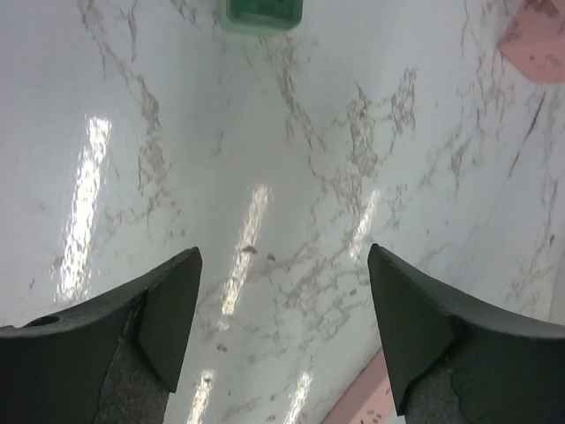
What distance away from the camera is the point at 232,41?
0.737 ft

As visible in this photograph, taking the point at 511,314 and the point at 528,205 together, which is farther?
the point at 528,205

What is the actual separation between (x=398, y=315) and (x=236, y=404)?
0.27 metres

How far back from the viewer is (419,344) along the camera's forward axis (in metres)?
0.09

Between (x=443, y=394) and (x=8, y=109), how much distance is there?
0.824ft

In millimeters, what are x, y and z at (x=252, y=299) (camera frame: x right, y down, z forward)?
(-29, 71, 289)

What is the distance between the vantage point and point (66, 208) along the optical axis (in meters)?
0.22

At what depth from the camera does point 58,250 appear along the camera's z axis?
0.23 m

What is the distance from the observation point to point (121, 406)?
0.08m

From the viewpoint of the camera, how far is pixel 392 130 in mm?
284

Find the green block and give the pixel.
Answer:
(259,11)

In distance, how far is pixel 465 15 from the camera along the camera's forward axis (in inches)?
10.79

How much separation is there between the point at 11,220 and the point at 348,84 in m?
0.24

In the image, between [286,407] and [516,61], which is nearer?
[516,61]

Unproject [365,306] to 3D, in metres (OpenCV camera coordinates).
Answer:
(0.074, 0.089, 0.332)

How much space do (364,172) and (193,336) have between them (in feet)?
0.64

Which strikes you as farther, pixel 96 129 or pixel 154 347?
pixel 96 129

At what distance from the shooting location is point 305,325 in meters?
0.32
